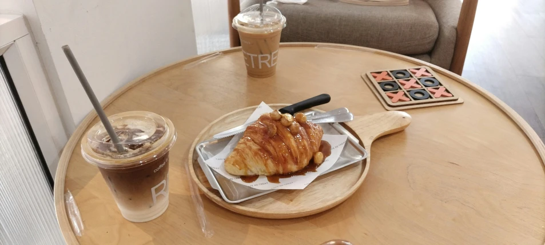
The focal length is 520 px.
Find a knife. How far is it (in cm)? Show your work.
Pixel: (285, 109)
Endpoints: (214, 137), (329, 96)
Apparent span = √((329 - 214)² + (137 - 96)²) = 122 px
Actual span ≈ 18.8 cm
Distance from the camera = focal length · actual span / apparent span = 520 · 18.8 / 122 = 80.1 cm
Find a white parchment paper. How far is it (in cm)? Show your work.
Pixel: (286, 181)
Endpoints: (205, 161), (338, 158)
Apparent span = √((338 - 205)² + (161 - 158)²) = 133 px
Actual span ≈ 17.3 cm
Distance from the camera = focal length · actual span / apparent span = 520 · 17.3 / 133 = 67.6 cm
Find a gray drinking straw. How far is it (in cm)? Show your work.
Pixel: (92, 97)
Endpoints: (64, 45), (122, 151)
Apparent span = √((122 - 64)² + (151 - 45)²) = 121 px
Actual span ≈ 12.1 cm
Distance from the camera = focal length · actual span / apparent span = 520 · 12.1 / 121 = 52.0 cm
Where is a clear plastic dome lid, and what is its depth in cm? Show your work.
Pixel: (130, 136)
Endpoints: (82, 149), (172, 128)
Apparent span = √((172 - 82)² + (149 - 128)²) = 92 px
Actual span ≈ 10.0 cm
Distance from the camera = focal length · actual span / apparent span = 520 · 10.0 / 92 = 56.5 cm
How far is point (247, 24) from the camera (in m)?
0.85
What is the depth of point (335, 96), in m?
0.85
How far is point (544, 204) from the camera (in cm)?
63.6
